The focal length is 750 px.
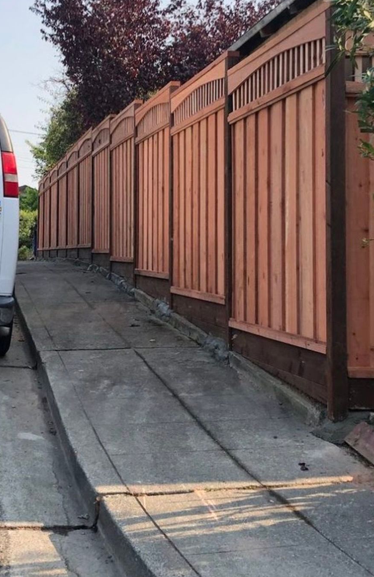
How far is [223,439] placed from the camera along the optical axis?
533cm

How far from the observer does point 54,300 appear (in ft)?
35.1

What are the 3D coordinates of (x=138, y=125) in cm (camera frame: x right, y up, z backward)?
(-71, 240, -1102)

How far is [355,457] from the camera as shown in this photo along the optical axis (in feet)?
16.3

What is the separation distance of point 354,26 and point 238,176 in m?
3.56

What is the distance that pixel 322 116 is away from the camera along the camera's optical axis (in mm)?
5397

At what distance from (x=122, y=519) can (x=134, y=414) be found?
5.91ft

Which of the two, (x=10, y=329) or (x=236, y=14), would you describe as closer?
(x=10, y=329)

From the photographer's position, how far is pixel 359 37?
3.63 metres

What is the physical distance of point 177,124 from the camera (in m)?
8.99

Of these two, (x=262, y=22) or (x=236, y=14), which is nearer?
(x=262, y=22)

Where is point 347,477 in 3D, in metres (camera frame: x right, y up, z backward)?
(0.98, -1.15, -4.67)

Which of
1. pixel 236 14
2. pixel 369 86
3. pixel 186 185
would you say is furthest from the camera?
pixel 236 14

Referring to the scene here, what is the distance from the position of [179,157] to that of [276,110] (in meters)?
2.86

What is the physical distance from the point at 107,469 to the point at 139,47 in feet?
46.1

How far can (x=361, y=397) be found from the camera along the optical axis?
17.4ft

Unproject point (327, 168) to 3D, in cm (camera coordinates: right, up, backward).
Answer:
(99, 84, -527)

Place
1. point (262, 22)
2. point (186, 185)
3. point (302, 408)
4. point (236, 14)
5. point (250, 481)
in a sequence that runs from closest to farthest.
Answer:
1. point (250, 481)
2. point (302, 408)
3. point (262, 22)
4. point (186, 185)
5. point (236, 14)

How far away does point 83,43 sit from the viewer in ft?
55.4

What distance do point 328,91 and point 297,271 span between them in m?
1.42

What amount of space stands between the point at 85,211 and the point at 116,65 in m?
3.66

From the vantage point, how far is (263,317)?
6610mm

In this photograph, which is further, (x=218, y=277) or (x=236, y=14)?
(x=236, y=14)
